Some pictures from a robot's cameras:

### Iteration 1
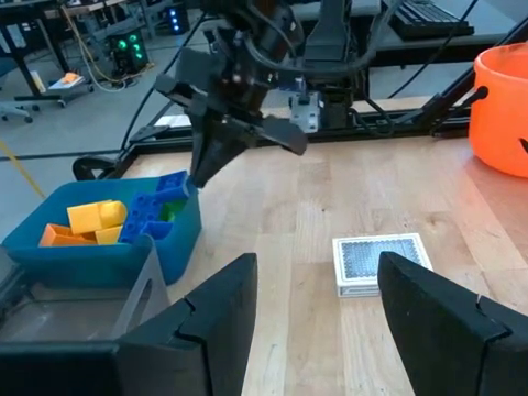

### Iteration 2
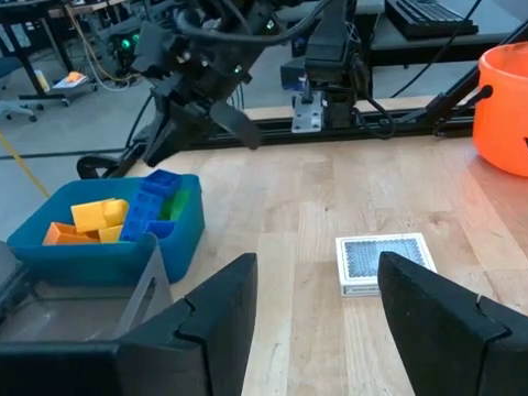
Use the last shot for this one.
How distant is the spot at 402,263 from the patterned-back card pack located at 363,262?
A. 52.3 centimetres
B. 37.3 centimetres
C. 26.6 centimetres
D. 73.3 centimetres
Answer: C

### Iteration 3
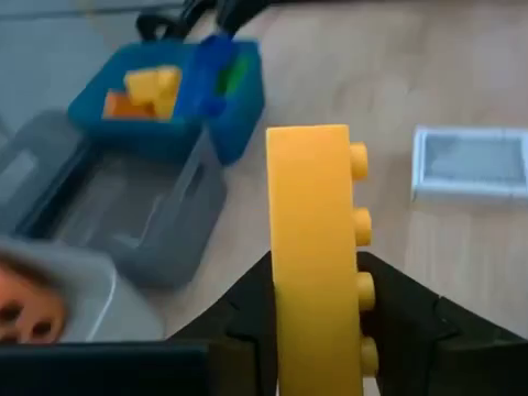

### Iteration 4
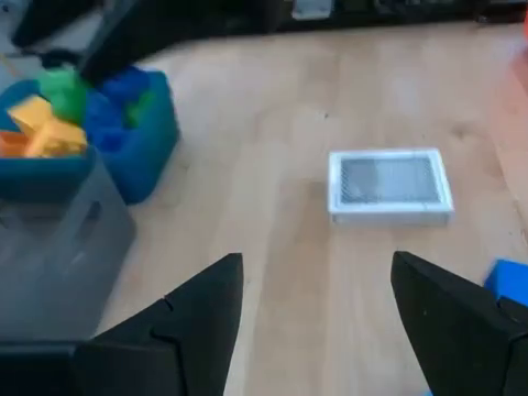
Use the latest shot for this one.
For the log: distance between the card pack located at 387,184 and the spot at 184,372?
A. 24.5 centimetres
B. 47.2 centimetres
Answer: A
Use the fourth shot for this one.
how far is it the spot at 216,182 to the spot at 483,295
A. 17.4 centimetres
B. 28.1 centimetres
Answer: B
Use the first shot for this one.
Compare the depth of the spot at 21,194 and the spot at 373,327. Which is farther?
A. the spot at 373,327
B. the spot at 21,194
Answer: B
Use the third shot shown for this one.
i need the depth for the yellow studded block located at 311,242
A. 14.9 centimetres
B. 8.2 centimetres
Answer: B
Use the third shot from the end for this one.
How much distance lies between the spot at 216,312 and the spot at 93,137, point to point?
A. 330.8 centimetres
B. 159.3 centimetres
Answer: A
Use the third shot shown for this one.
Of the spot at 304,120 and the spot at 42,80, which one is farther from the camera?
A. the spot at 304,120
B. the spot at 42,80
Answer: B
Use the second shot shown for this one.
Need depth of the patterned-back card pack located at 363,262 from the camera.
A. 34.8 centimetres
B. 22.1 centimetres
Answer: A
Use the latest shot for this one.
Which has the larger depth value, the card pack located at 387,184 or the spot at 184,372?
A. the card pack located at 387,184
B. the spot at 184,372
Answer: A
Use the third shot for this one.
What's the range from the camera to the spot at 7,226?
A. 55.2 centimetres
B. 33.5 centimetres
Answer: B
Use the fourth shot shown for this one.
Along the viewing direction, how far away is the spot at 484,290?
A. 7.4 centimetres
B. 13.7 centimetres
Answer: A
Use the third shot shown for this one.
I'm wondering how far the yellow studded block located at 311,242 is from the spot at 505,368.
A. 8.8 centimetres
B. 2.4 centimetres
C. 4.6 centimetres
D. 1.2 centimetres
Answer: C
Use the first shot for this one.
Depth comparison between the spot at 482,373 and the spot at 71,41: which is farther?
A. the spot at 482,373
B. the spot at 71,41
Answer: B
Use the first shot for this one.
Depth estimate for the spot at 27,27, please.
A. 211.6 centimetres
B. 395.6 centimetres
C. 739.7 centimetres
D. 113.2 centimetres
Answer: B
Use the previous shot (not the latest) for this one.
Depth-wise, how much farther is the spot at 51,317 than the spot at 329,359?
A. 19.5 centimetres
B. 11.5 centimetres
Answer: A
